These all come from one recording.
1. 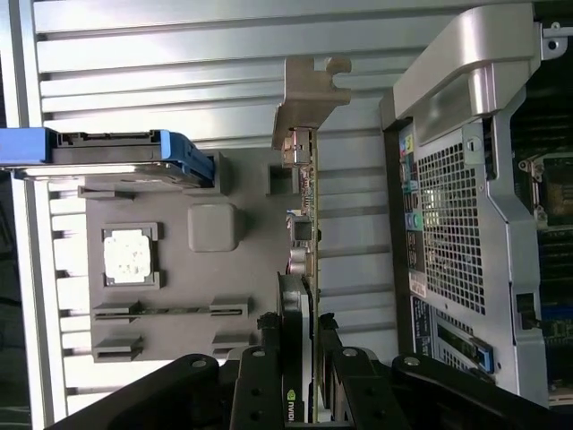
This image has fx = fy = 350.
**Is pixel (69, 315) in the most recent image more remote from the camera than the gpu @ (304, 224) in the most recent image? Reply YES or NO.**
YES

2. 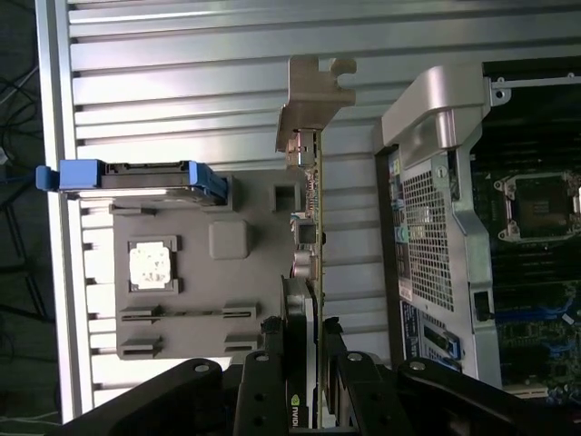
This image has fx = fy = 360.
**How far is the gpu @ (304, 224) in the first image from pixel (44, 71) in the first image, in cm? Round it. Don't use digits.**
thirty-six centimetres

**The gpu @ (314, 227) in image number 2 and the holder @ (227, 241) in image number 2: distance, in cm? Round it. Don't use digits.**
twelve centimetres

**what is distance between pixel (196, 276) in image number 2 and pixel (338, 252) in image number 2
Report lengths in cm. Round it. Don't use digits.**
sixteen centimetres

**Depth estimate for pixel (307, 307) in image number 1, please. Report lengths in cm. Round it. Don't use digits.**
fourteen centimetres

